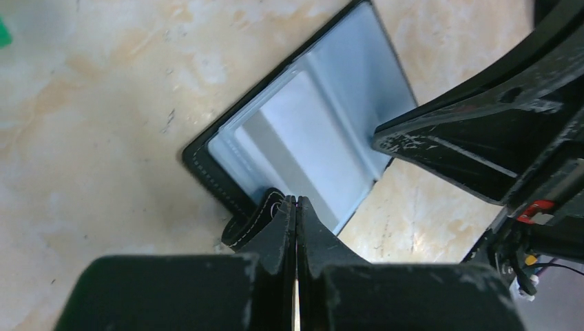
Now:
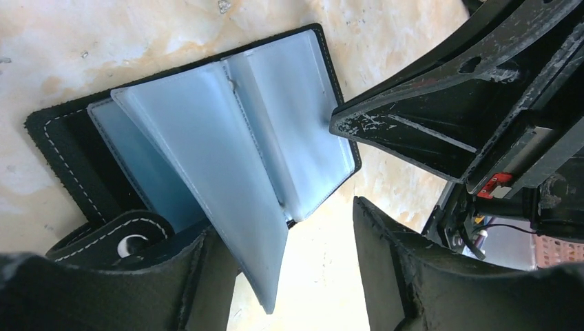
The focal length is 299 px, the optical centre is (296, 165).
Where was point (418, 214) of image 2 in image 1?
[471, 227]
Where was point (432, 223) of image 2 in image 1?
[483, 243]
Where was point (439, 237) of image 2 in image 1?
[487, 258]
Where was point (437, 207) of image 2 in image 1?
[490, 229]
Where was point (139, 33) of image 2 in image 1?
out of view
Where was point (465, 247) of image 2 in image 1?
[516, 278]
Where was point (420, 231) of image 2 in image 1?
[470, 246]
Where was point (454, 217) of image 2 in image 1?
[506, 244]
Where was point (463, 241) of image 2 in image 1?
[514, 270]
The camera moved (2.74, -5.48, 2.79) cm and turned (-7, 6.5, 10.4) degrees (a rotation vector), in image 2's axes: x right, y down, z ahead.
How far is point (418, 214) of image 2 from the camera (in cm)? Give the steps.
Same point in image 1: (471, 227)
Lens distortion: small
Without the rotation = (471, 227) rotated by (7, -6.5, -10.4) degrees = (431, 160)
Parallax in y = 160 - 214 = -54 px
Pixels from centre = 160 - 165 = -5 px
Depth = (focal length · move down - pixels from centre · move ahead) / parallax = (299 · (-5.48) - (-5) · 2.79) / (-54) = (-1638.52 - (-13.95)) / (-54) = -1624.57 / (-54) = 30.1 cm
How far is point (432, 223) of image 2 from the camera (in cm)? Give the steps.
Same point in image 1: (483, 243)
Lens distortion: small
Without the rotation = (483, 243) rotated by (7, -6.5, -10.4) degrees = (443, 173)
Parallax in y = 173 - 223 = -50 px
Pixels from centre = 173 - 165 = 8 px
Depth = (focal length · move down - pixels from centre · move ahead) / parallax = (299 · (-5.48) - 8 · 2.79) / (-50) = (-1638.52 - 22.32) / (-50) = -1660.84 / (-50) = 33.2 cm
